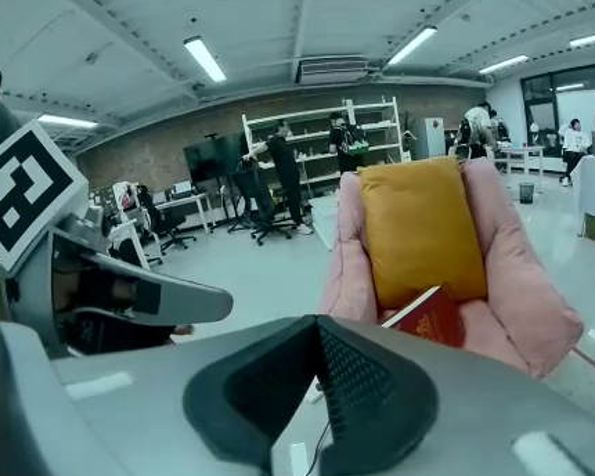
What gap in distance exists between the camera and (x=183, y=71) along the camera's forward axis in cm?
266.6

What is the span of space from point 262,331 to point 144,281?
70 mm

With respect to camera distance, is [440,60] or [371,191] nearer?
[371,191]

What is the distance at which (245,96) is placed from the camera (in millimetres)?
3697

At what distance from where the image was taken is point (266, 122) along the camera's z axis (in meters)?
3.449

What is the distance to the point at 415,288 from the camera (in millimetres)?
558

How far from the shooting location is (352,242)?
0.687 metres

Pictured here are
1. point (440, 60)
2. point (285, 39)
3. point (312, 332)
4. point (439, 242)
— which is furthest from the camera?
point (440, 60)

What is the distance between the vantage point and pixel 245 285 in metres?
1.918

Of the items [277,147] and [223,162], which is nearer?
[277,147]

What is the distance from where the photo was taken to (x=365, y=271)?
2.031 feet

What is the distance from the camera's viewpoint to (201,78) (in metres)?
3.002

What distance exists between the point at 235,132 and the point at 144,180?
2.386 m

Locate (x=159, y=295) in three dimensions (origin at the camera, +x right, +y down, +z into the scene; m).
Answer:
(-0.076, 0.033, 0.107)

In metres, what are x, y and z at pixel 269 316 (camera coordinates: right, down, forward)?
(-0.206, 0.554, 1.464)

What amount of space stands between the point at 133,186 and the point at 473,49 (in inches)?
255.97

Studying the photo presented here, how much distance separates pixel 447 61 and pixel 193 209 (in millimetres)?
6483

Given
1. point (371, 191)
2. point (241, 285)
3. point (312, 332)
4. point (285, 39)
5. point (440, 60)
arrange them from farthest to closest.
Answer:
point (440, 60)
point (285, 39)
point (241, 285)
point (371, 191)
point (312, 332)

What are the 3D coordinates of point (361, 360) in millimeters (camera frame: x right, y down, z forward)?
(23, 48, 73)

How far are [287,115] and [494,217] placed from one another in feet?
12.351

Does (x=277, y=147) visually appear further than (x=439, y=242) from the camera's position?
Yes

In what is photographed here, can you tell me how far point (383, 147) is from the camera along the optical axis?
151.31 inches

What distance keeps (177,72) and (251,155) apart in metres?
2.276
